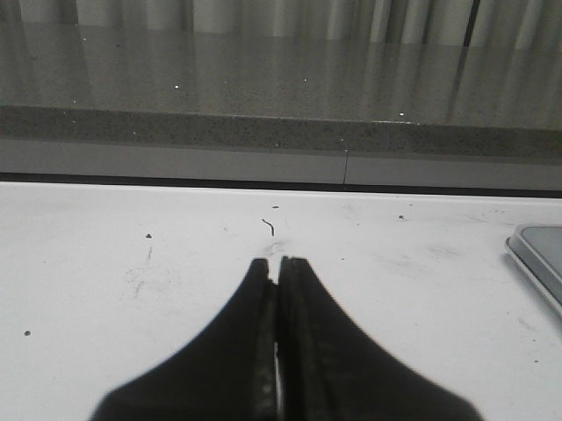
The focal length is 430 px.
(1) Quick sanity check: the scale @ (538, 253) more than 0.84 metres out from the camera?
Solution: no
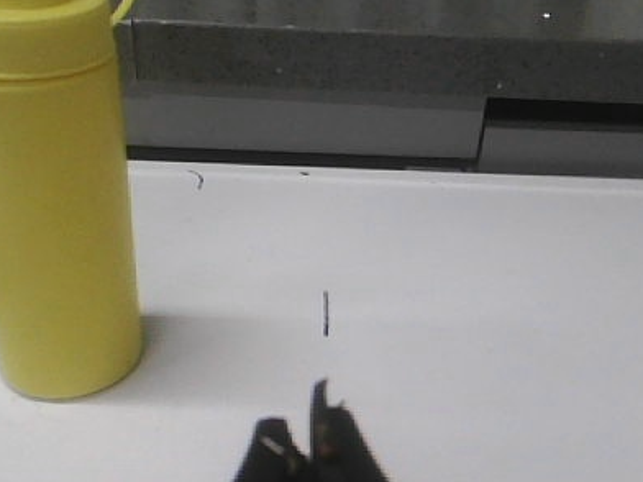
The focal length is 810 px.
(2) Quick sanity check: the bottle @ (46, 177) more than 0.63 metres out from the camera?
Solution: no
